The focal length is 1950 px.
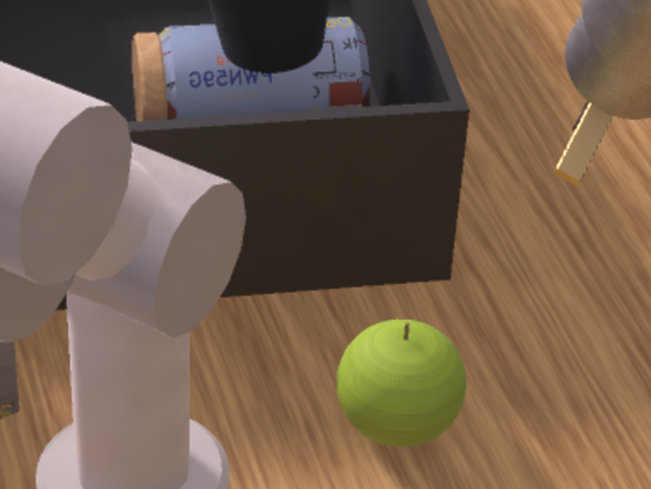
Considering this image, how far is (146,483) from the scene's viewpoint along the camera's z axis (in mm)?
922

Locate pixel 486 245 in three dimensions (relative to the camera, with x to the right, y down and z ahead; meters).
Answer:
(0.095, 0.001, 1.156)

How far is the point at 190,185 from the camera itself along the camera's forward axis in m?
0.827

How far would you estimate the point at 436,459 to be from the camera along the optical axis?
1016mm

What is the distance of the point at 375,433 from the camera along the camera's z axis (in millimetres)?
996

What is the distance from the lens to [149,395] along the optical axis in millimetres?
887

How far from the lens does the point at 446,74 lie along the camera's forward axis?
1.080m

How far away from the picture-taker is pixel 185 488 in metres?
0.943

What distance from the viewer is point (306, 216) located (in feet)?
3.548

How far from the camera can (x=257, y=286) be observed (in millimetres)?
1107

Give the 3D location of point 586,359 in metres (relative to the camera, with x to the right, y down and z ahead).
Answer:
(0.145, 0.064, 1.081)
